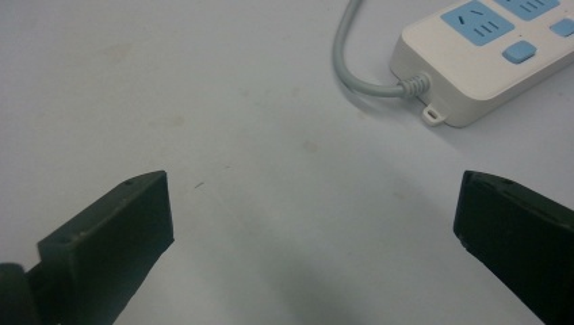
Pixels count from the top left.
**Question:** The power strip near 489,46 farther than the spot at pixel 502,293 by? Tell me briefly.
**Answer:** Roughly 0.037 m.

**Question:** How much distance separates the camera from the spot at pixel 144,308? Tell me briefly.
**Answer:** About 0.144 m from the camera.

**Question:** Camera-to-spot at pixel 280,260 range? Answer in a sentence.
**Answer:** Its depth is about 0.153 m.

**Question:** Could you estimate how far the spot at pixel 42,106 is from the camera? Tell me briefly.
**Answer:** Around 0.205 m.

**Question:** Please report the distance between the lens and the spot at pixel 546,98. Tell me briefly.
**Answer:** 0.196 m, roughly.

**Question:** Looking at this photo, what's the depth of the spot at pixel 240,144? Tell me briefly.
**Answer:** 0.187 m.

